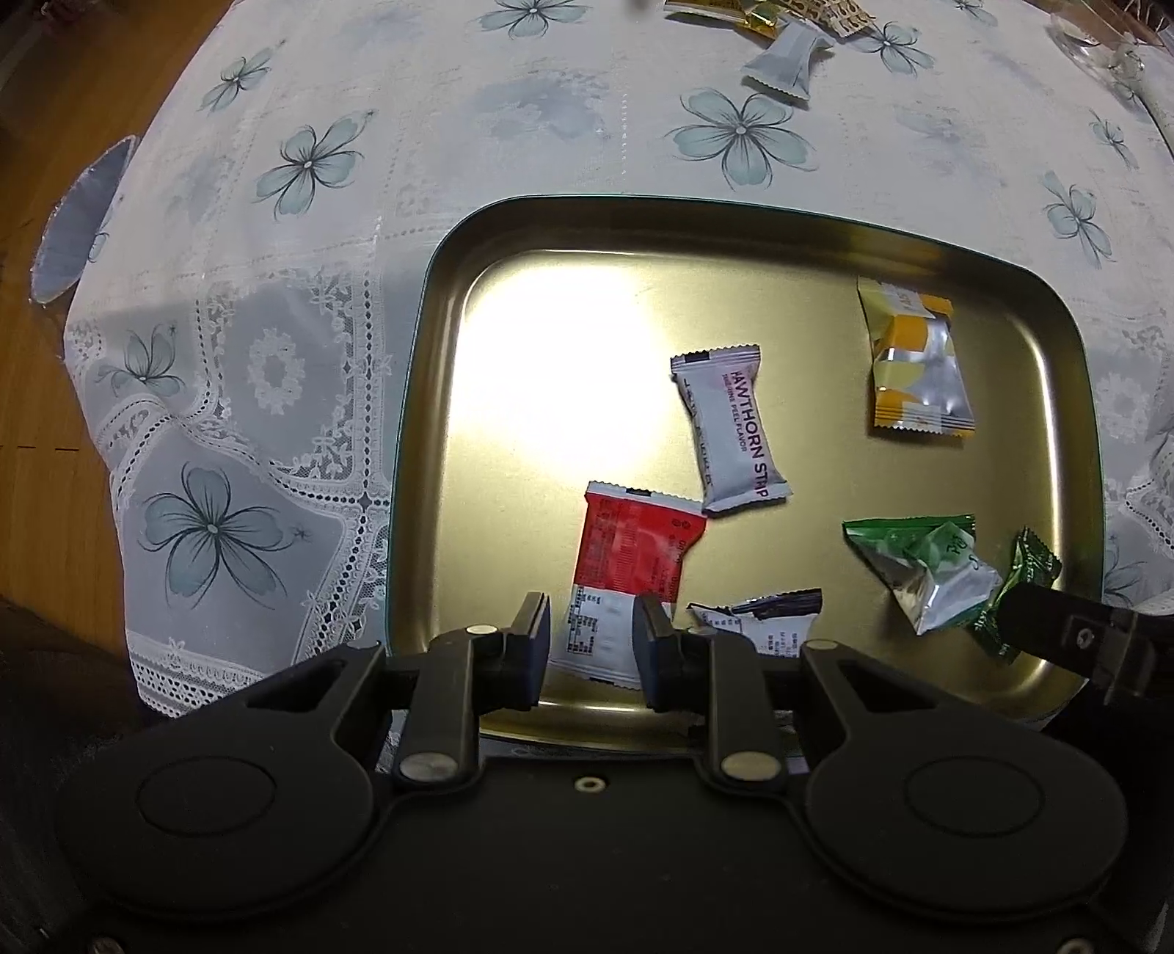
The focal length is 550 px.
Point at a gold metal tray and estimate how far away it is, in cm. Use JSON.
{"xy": [556, 310], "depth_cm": 22.6}
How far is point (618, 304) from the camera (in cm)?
22.6
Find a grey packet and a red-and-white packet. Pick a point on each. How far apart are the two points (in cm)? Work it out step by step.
Grey packet: at (784, 67), depth: about 23.3 cm
Red-and-white packet: at (637, 534), depth: about 20.4 cm
Offset across the image: about 27.2 cm
Depth offset = 23.3 - 20.4 = 2.9 cm
Total distance = sqrt(offset across the image^2 + depth offset^2) = sqrt(27.2^2 + 2.9^2) = 27.4 cm
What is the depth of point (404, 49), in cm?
27.0
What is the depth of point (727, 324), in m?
0.223
